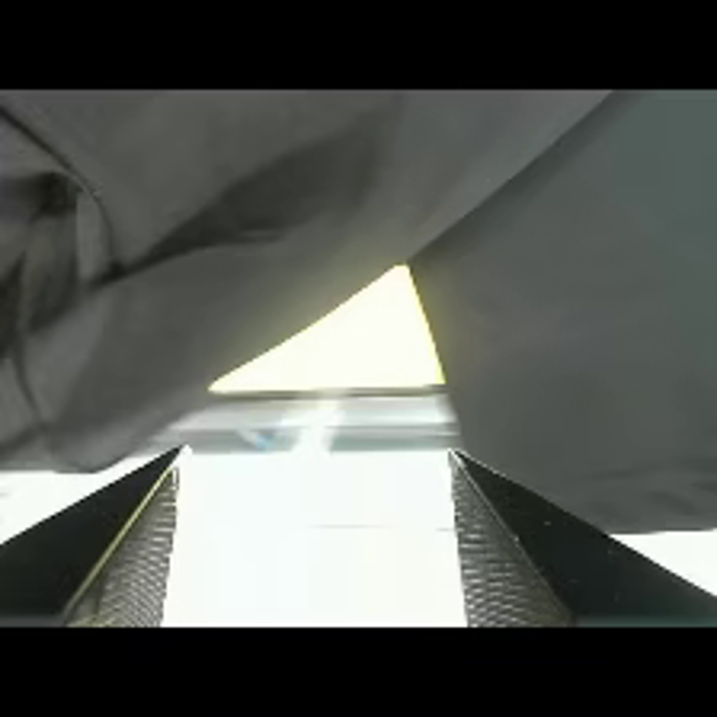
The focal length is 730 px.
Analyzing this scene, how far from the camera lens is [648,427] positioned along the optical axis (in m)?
0.30

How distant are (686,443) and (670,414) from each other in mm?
15

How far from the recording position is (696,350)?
0.28 meters

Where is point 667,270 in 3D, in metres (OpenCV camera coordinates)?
(0.127, -0.045, 0.262)

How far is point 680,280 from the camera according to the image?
263mm

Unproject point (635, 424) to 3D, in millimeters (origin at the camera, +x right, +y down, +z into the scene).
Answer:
(132, 11, 298)

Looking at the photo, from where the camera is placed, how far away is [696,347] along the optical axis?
0.28 metres

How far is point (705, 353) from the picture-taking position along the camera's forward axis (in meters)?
0.28

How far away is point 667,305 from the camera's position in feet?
0.88

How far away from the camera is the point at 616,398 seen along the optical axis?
0.29 m

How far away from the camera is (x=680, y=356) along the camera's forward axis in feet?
0.91

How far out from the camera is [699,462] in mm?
299

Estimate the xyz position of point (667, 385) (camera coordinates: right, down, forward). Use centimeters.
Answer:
(13.9, -0.4, 28.5)
